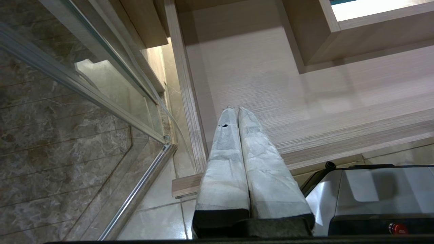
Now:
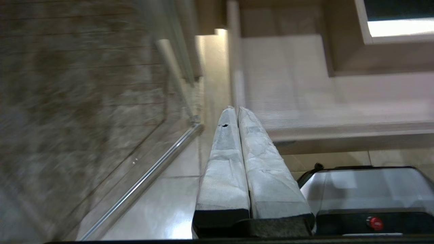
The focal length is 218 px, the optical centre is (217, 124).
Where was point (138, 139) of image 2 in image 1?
[104, 173]
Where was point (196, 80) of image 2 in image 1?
[161, 96]
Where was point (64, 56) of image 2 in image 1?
[5, 93]
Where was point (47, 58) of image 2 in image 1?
out of view
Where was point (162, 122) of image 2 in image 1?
[130, 149]
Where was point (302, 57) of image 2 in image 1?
[267, 55]
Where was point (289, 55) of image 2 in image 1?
[251, 56]
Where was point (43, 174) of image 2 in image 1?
out of view
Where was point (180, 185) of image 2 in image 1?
[160, 216]
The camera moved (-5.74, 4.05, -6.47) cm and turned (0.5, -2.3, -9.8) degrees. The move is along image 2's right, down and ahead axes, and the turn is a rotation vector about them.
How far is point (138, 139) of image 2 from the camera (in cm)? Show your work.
In image 1: (104, 173)
Lens distortion: small
Corrected for the turn = (104, 173) rotated by (-0.5, 2.3, 9.8) degrees = (108, 155)
Disparity in x = 108 - 138 = -30 px
Pixels from centre = 108 - 217 = -109 px
Depth = (focal length * move right - pixels from centre * move ahead) / disparity = (218 * (-5.74) - (-109) * (-6.47)) / (-30) = (-1251.32 - 705.23) / (-30) = -1956.55 / (-30) = 65.2 cm
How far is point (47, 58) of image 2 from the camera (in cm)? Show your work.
In image 1: out of view, so can't triangulate
Estimated depth ~ 72.2 cm
